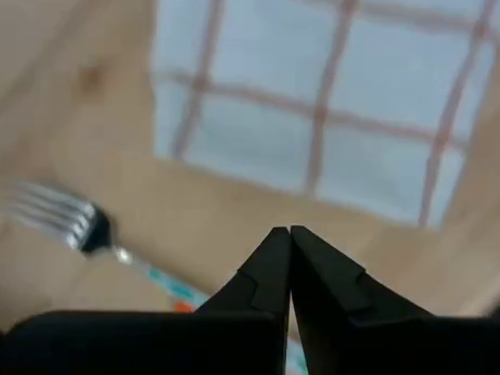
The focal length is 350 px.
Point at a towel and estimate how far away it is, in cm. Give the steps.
Position in the image: (321, 78)
Edge pixels: (155, 106), (478, 106)
Apparent span = 478 - 155 = 323 px
True span ≈ 20.2 cm
Depth = focal length * true span / apparent span = 350 * 20.2 / 323 = 21.9 cm
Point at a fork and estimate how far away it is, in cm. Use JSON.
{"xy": [51, 210], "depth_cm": 20.8}
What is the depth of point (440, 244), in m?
0.23
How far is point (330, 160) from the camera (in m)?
0.22
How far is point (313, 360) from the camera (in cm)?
7.7
